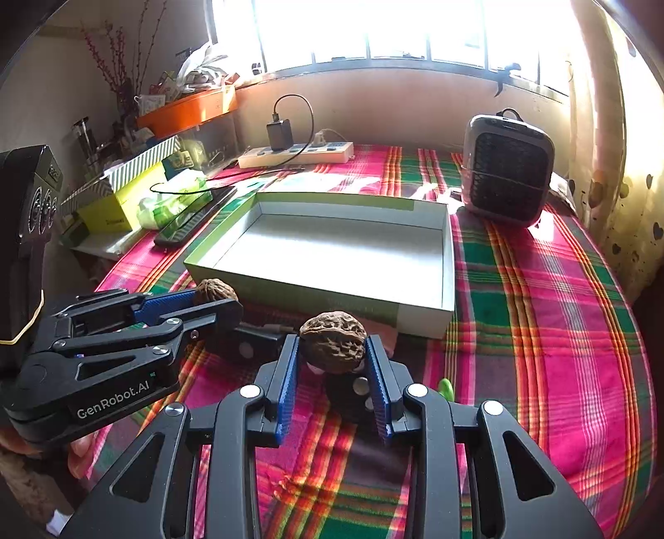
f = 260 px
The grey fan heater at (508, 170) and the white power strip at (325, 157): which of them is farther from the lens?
The white power strip.
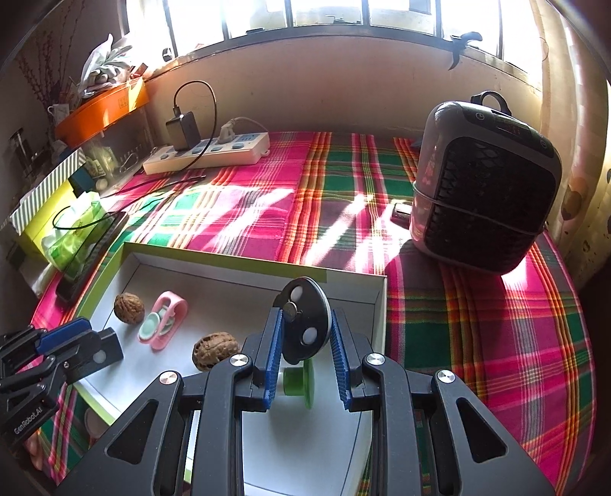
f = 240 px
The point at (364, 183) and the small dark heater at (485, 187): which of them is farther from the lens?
The point at (364, 183).
